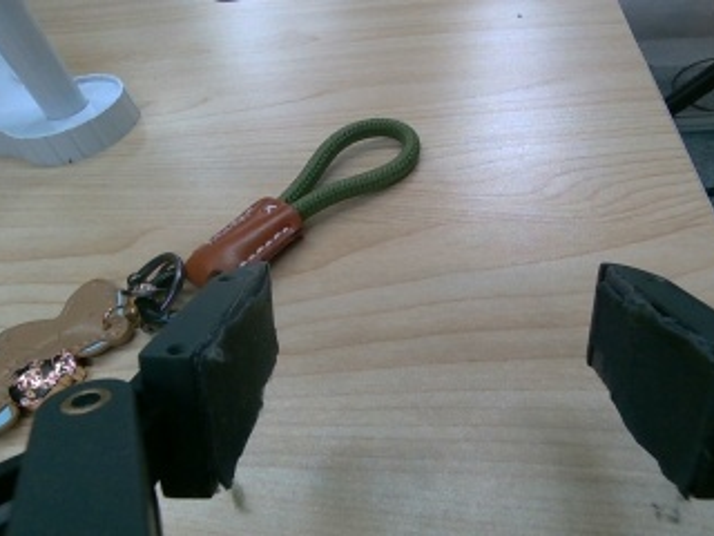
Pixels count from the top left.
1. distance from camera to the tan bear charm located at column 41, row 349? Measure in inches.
6 in
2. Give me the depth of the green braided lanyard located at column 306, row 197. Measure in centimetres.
17 cm
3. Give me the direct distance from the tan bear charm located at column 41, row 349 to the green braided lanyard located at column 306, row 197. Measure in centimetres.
10 cm
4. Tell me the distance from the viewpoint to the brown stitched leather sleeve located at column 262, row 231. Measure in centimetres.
16 cm
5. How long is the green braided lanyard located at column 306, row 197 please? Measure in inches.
2 in
